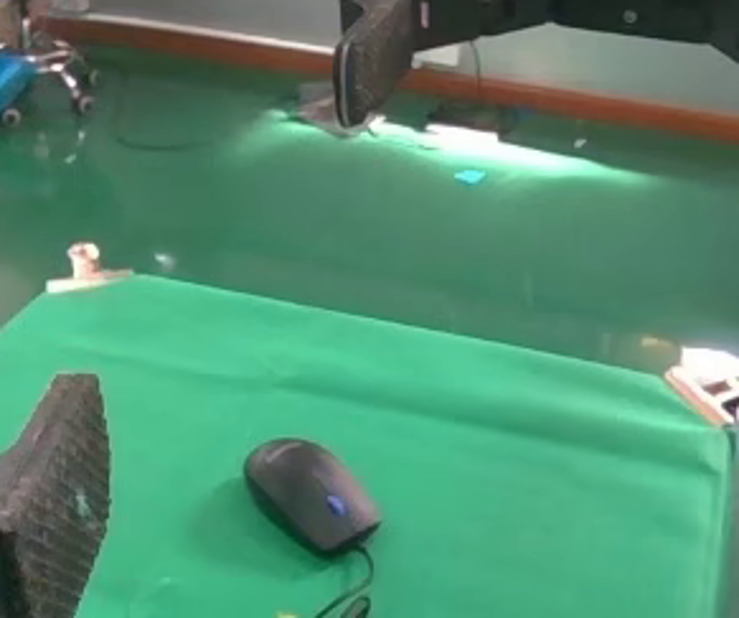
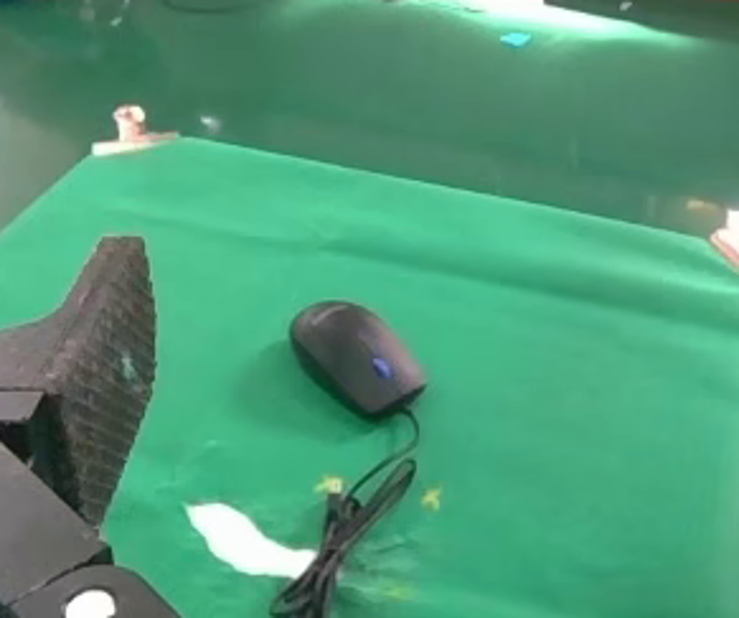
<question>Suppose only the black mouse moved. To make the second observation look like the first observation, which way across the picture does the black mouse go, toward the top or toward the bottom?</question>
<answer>toward the bottom</answer>
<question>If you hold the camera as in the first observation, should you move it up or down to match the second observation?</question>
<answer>down</answer>
